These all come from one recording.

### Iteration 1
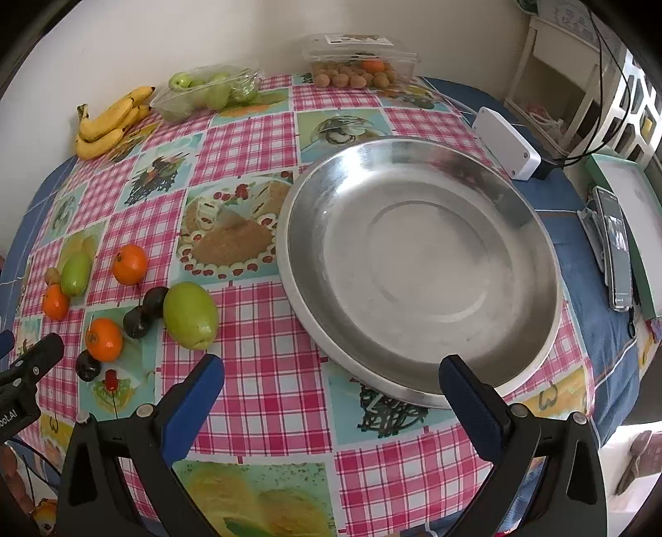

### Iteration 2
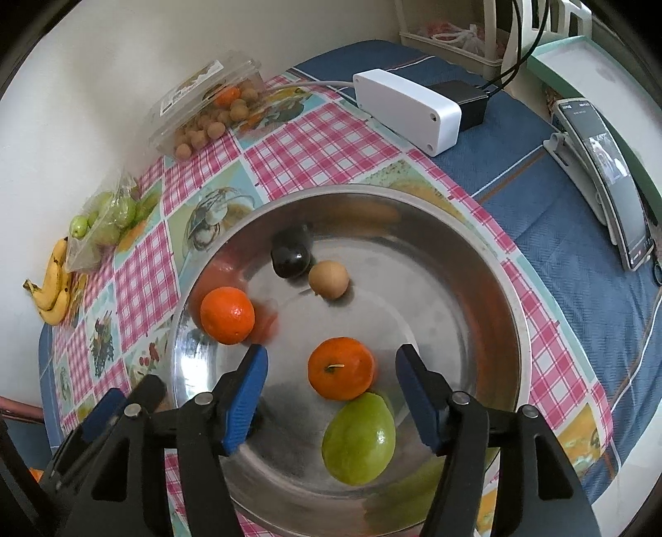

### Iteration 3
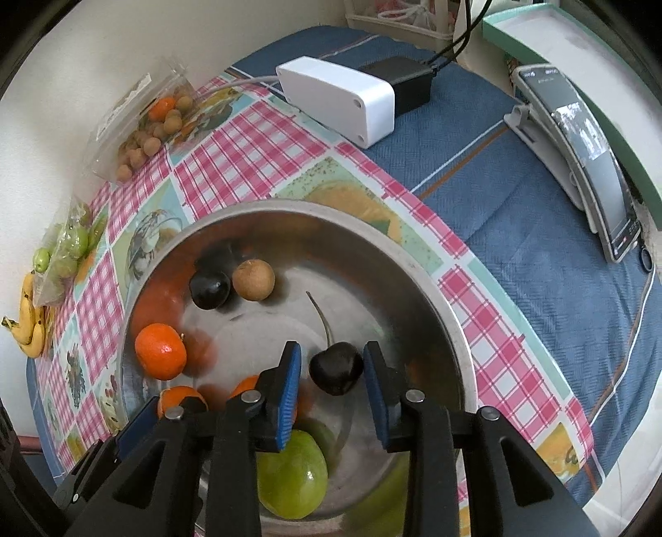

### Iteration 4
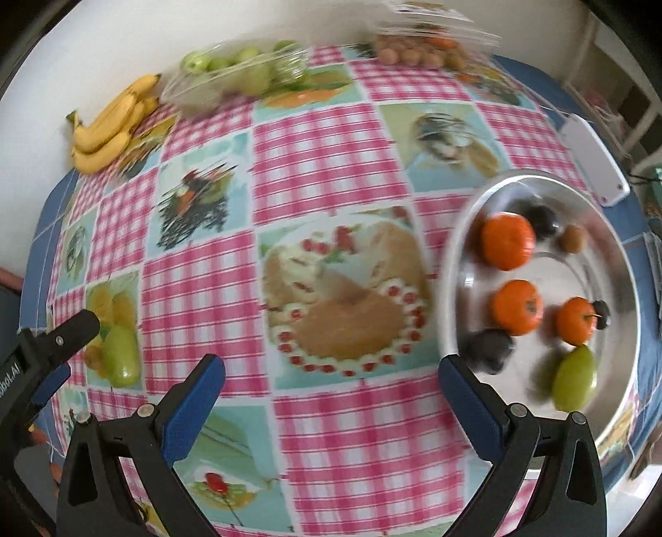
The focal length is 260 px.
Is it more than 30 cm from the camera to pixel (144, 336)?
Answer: no
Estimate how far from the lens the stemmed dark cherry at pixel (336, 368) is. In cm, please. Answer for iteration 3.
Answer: Its depth is about 11.4 cm.
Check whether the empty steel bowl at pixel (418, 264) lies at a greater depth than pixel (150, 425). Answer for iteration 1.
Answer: yes
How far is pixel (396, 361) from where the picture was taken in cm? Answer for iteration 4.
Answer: 15.0 cm, roughly.
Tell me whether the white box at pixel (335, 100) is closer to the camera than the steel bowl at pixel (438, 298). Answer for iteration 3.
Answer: no
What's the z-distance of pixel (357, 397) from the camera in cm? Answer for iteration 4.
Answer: That's 14.8 cm.
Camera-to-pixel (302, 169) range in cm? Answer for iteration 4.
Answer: Its depth is about 19.4 cm.
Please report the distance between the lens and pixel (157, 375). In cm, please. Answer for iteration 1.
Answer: I'd estimate 15.0 cm.
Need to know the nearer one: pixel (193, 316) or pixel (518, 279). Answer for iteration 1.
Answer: That would be pixel (193, 316).
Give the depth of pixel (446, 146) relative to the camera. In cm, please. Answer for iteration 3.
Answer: Approximately 15.4 cm.
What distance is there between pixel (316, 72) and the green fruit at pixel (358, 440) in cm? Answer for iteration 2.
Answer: Roughly 44.4 cm.
